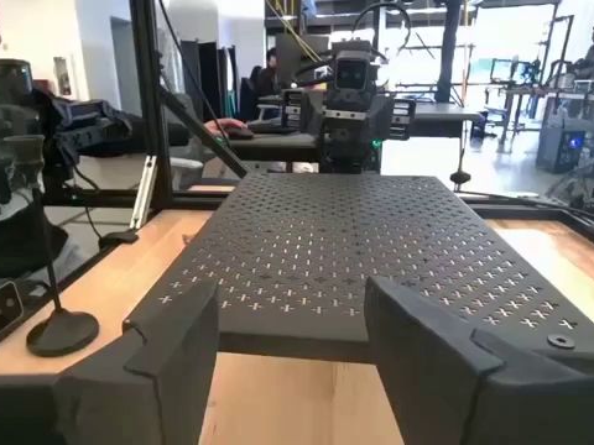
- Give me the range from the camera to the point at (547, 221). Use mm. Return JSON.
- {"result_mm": 733}
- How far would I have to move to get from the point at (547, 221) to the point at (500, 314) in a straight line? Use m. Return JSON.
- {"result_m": 0.628}
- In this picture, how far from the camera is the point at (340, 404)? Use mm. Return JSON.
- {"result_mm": 321}
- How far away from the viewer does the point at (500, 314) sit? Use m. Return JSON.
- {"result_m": 0.202}
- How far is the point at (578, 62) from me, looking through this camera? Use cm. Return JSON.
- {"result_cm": 438.6}
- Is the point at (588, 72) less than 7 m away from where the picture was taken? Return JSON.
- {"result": true}
